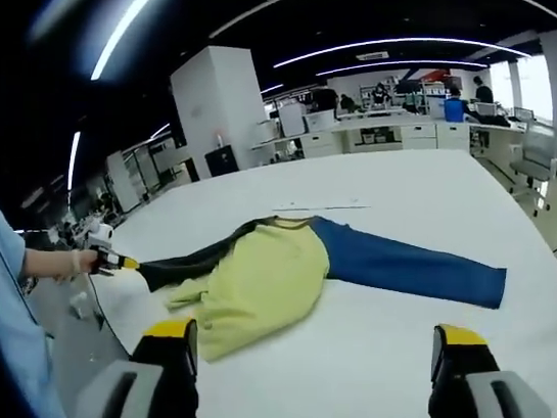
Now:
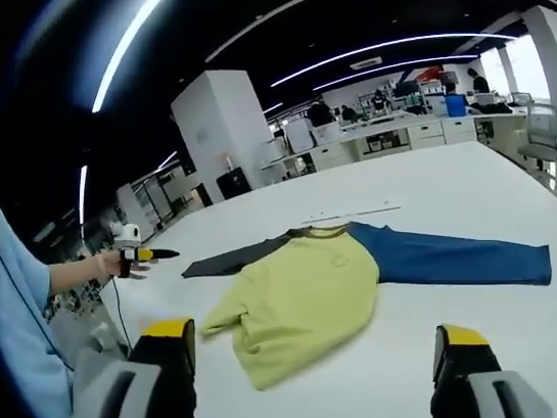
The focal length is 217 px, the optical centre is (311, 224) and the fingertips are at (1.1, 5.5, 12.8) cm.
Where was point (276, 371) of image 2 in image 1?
[222, 347]
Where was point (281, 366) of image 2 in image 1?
[226, 343]
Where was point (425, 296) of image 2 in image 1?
[369, 299]
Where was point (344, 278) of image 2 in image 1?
[296, 269]
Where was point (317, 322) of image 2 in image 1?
[263, 308]
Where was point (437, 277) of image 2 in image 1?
[384, 282]
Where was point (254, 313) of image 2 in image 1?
[213, 292]
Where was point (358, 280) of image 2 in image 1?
[307, 273]
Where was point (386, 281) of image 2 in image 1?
[334, 278]
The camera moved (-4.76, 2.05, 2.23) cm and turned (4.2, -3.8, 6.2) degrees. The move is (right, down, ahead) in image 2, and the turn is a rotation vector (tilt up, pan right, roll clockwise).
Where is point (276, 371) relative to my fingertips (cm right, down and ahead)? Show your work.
Match in image 1: (222, 347)
Lens distortion: too large to triangulate
Depth: about 23.6 cm
Right of the camera: about -4.6 cm
Down from the camera: about 19.4 cm
From the fingertips = (right, down, depth) - fingertips = (-4.6, 19.4, 23.6) - (1.1, 5.5, 12.8) = (-5.7, 13.9, 10.8) cm
Would closing now pinch that exact spot? no
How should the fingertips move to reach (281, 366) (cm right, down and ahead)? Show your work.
Match in image 1: (226, 343)
Lens distortion: too large to triangulate
Depth: about 24.0 cm
Right of the camera: about -3.9 cm
Down from the camera: about 18.8 cm
From the fingertips = (right, down, depth) - fingertips = (-3.9, 18.8, 24.0) - (1.1, 5.5, 12.8) = (-5.0, 13.3, 11.2) cm
Would closing now pinch that exact spot? no
